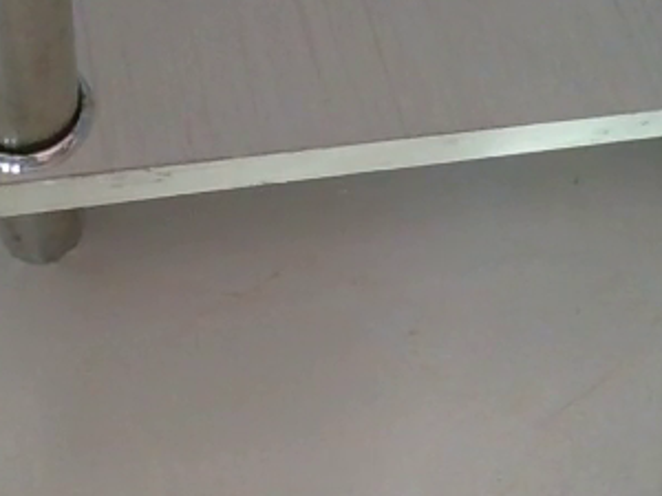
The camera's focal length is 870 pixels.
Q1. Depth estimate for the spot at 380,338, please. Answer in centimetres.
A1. 25.3 cm.

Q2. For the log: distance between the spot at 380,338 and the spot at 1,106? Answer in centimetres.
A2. 12.9 cm.

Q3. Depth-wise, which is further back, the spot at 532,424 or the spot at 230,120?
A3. The spot at 532,424.

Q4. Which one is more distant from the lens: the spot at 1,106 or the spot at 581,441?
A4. The spot at 581,441.

